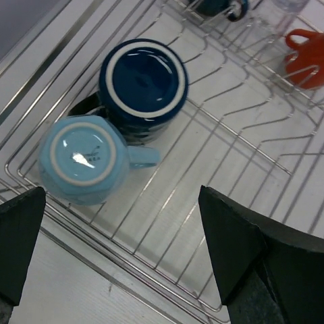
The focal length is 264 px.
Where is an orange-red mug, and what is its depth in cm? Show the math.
Location: (318, 57)
Endpoints: (315, 31), (315, 88)
Size in pixels = 88 − 31 = 57 px
Actual size ≈ 6.9 cm
Distance from the camera = focal length × actual size ÷ size in pixels = 264 × 6.9 ÷ 57 = 32.0 cm
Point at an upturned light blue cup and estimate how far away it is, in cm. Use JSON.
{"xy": [83, 159], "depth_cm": 19.1}
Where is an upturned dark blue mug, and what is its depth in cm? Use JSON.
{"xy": [143, 81], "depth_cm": 23.3}
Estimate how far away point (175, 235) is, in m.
0.325
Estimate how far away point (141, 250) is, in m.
0.320
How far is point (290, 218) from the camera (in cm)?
35.1
